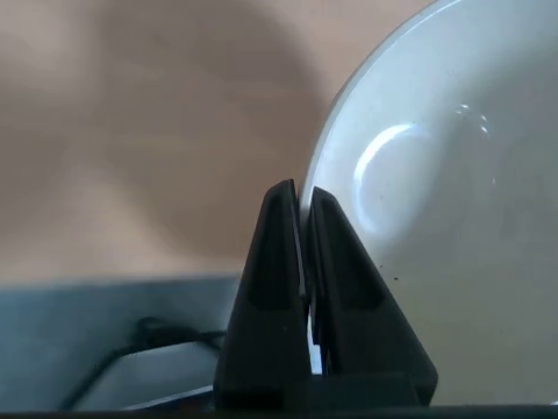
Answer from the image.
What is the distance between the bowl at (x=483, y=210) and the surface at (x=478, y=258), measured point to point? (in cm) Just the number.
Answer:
2.3
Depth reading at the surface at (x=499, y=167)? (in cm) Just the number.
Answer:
17.4
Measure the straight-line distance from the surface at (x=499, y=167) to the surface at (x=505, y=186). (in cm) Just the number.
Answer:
1.0
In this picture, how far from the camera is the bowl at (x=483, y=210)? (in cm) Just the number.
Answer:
17.9
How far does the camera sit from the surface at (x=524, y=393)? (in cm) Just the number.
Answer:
14.6
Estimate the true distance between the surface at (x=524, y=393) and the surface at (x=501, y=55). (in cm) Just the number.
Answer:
13.0
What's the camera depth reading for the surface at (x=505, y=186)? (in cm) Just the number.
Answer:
17.5
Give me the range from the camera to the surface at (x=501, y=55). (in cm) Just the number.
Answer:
14.3
